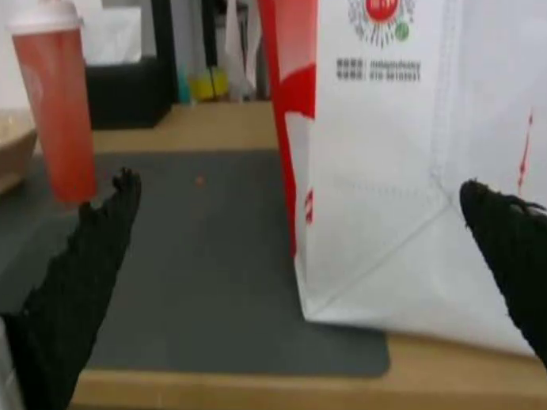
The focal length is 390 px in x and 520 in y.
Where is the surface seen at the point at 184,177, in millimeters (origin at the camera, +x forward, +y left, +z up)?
(578, 136, 31)

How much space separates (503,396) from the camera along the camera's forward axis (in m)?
0.29

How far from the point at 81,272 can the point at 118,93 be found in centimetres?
74.7

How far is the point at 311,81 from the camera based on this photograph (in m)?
0.28

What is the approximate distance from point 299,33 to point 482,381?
244 millimetres

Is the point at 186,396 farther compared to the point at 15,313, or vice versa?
the point at 186,396

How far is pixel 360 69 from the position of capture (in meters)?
0.27

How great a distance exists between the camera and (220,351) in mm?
318

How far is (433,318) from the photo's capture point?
30.9cm

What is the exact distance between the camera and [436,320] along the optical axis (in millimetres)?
309

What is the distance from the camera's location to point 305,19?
0.28 metres

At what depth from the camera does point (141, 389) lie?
0.31 meters

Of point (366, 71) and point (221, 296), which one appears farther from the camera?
point (221, 296)

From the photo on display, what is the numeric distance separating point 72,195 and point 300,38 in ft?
1.27

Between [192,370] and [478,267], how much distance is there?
0.739 feet

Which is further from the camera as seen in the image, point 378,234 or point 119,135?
point 119,135

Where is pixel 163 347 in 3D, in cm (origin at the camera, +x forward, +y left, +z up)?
(32.2, 9.2, -8.9)
